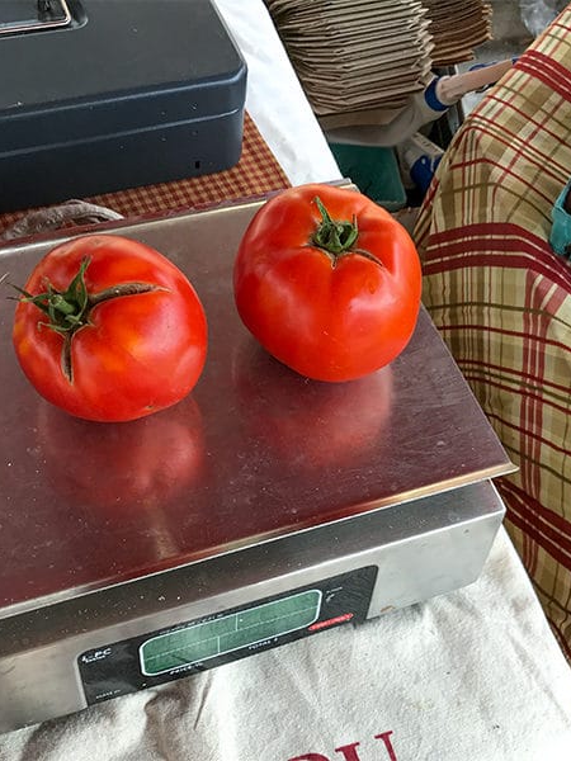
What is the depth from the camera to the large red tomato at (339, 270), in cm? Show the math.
Opposite edges: (327, 183), (327, 382)
Real span parallel to the image plane ≈ 14.1 cm
Apparent span = 382 − 183 = 199 px
Focal length ≈ 890 px
Depth = focal length × real span ÷ apparent span = 890 × 14.1 ÷ 199 = 63.1 cm
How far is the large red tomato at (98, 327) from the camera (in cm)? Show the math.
Opposite edges: (12, 327), (207, 327)
Real span parallel to the image plane ≈ 12.9 cm
Apparent span = 207 − 12 = 195 px
Depth = focal length × real span ÷ apparent span = 890 × 12.9 ÷ 195 = 58.9 cm
